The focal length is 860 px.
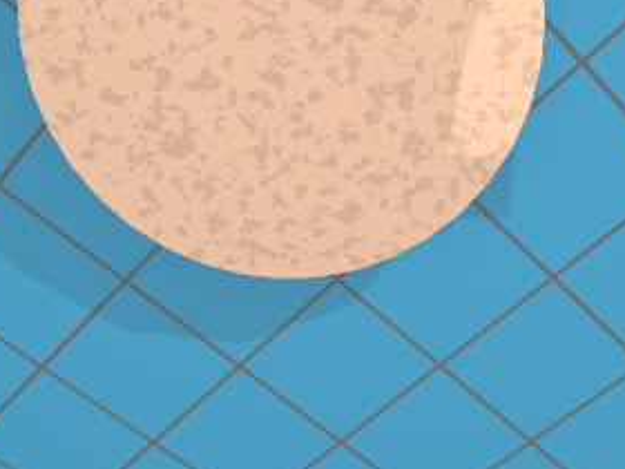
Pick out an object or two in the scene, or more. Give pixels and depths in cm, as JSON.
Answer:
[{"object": "coaster", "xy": [280, 14], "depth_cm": 15.2}]

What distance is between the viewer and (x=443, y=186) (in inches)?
6.50

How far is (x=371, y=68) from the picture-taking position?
0.155 m

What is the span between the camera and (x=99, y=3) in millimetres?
152

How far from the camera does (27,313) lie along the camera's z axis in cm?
18.7

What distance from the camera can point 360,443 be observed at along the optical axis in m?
0.201

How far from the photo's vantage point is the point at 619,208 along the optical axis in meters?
0.170

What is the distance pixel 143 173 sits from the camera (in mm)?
166

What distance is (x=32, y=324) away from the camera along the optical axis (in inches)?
7.42
